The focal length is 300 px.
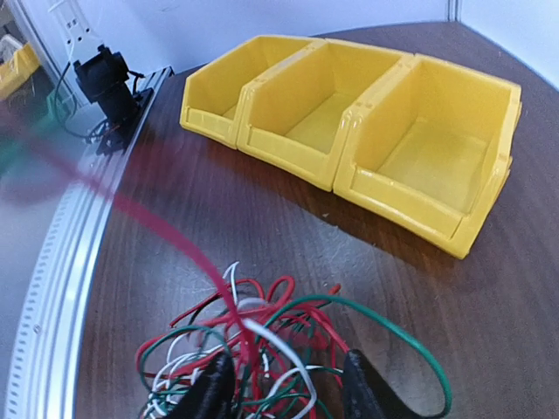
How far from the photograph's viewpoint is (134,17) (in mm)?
520

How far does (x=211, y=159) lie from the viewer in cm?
35.2

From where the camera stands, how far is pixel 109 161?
41.3cm

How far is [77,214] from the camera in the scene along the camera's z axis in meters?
0.349

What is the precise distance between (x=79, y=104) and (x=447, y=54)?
2.834 ft

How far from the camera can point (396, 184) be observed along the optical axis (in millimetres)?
213

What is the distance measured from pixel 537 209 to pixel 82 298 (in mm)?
474

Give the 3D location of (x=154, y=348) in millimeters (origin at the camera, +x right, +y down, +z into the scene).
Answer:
(-109, 119, 214)

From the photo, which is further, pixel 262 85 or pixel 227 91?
pixel 227 91

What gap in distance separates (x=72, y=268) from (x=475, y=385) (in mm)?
413

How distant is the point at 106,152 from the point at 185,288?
32.3 centimetres

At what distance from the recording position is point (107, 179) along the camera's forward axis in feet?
1.257

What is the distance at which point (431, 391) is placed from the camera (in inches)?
6.09

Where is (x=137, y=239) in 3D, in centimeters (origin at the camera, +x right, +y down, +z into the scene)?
(-16.0, 3.5, 29.6)

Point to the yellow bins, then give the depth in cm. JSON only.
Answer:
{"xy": [353, 133], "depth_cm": 22.1}

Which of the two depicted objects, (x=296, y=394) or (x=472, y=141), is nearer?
(x=296, y=394)

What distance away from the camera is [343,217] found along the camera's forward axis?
0.849ft

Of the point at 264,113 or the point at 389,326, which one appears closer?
the point at 389,326
